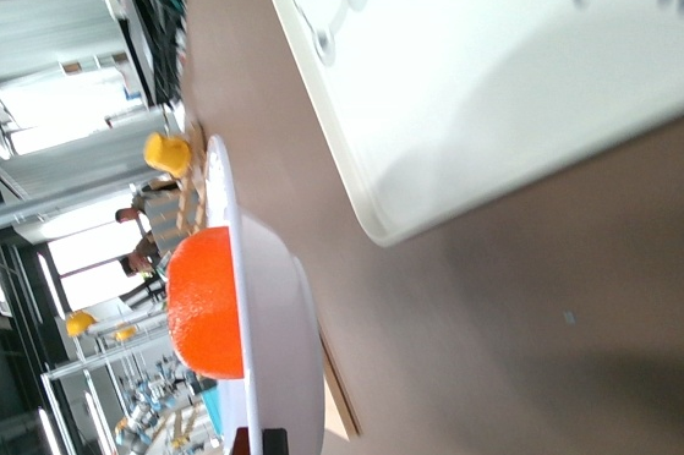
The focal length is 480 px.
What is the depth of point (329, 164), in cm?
45.5
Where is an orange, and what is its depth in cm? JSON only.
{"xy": [201, 284], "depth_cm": 20.5}
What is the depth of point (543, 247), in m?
0.246
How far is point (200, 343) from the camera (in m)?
0.204
